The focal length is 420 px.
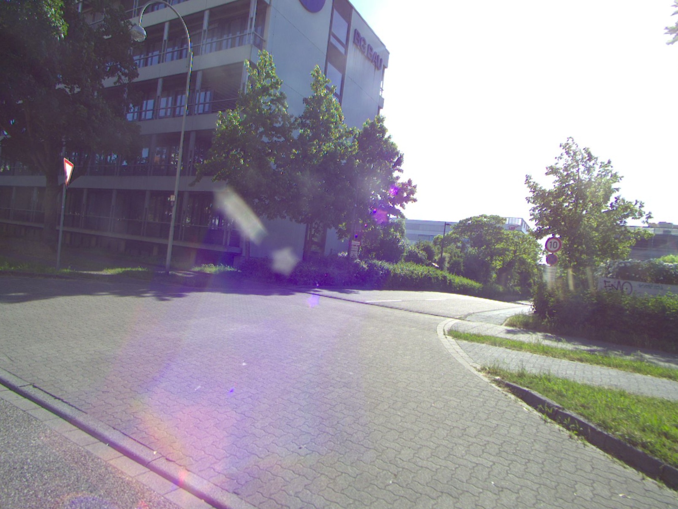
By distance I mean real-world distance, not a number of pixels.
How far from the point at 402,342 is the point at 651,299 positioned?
8283mm

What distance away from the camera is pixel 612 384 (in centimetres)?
586

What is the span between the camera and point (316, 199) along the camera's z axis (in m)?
19.2

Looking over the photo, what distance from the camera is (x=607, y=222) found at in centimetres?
1803

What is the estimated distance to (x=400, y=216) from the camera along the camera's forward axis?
2373 cm

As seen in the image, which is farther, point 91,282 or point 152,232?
point 152,232

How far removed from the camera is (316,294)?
1433 centimetres

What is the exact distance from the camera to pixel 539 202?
61.3 ft

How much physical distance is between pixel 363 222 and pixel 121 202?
19.2 metres

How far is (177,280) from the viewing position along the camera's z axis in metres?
13.0

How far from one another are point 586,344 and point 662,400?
4316 millimetres

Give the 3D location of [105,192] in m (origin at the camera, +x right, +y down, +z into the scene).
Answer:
(-17.71, -4.51, 31.64)

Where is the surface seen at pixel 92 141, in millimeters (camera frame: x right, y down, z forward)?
(-8617, -3785, 14589)

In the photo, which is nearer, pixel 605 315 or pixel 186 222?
pixel 605 315

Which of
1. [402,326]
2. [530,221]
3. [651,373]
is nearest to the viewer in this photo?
[651,373]

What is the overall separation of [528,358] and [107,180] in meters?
30.5

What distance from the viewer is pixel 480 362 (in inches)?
259

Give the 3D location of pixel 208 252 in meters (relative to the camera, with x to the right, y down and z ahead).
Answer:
(-7.99, -0.12, 25.48)

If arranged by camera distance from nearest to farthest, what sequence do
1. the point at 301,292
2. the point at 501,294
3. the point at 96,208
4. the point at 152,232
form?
the point at 301,292
the point at 152,232
the point at 96,208
the point at 501,294

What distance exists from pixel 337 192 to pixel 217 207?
10.4 m

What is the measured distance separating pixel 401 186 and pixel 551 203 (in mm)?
7812

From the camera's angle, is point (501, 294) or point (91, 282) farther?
point (501, 294)

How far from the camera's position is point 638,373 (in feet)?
22.3
